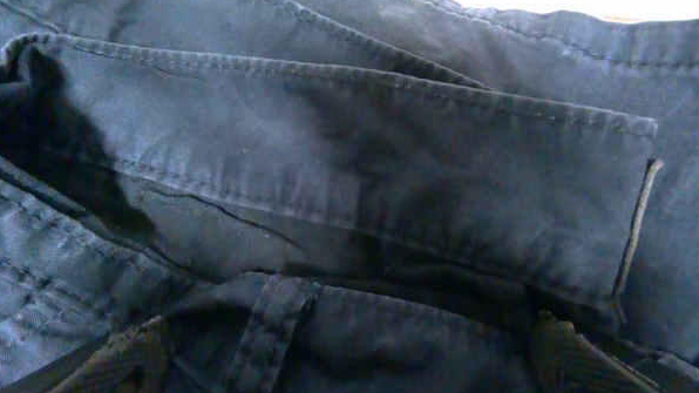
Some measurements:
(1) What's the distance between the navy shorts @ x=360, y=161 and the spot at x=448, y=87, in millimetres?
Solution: 37 millimeters
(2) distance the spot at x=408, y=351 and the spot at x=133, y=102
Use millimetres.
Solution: 126 millimeters
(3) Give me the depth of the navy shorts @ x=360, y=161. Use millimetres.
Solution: 122 millimeters
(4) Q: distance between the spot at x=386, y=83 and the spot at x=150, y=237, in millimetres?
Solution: 91 millimeters
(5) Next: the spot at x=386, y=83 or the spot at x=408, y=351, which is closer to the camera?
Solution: the spot at x=408, y=351
